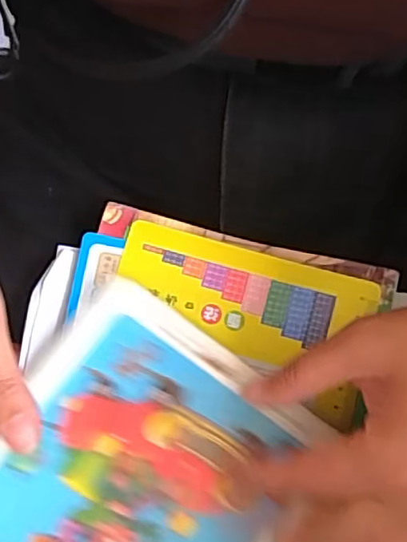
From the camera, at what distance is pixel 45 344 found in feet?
1.044

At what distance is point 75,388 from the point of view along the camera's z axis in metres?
0.303

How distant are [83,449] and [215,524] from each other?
0.075 m

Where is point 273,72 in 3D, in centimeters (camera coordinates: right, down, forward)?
(3.4, -9.7, 30.7)

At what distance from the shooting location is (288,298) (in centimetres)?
33.6

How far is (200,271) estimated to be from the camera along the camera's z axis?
34.0cm

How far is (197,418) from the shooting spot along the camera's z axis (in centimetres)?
30.3

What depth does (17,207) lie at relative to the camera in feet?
1.229

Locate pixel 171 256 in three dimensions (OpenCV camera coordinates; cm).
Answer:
(-1.8, -0.7, 34.1)

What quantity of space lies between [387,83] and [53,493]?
25.6 centimetres

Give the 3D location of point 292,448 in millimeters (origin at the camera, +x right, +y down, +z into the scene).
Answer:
(45, 90, 301)

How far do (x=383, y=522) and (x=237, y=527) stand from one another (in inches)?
3.02

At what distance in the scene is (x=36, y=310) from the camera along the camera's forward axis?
332mm

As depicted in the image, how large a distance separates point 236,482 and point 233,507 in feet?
0.040

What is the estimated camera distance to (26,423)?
26.0cm

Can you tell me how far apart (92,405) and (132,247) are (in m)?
0.091

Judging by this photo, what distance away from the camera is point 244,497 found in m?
0.295
